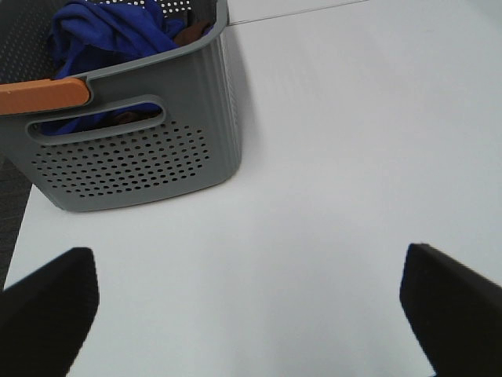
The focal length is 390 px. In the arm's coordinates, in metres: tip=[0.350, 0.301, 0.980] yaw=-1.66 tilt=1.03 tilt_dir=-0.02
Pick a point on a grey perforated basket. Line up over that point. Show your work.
Grey perforated basket: pixel (133, 158)
Spot straight below the gripper: below the image
Error right in the image: about -0.132 m
Error up in the image: about 0.201 m
Image right, in the arm's axes = (cos(yaw), sin(yaw)) = (cos(-1.66), sin(-1.66)) = (-0.089, -0.996)
Image up, in the arm's axes = (-sin(yaw), cos(yaw)) = (0.996, -0.089)
Move = error right * image right + error up * image up = -0.132 * (-0.089, -0.996) + 0.201 * (0.996, -0.089) = (0.212, 0.114) m
New position = tip + move = (0.350, 0.301) + (0.212, 0.114) = (0.562, 0.415) m
Distance to move = sqrt(0.212^2 + 0.114^2) = 0.241 m
Lined up already (within 0.02 m)? 0.241 >= 0.02, so no
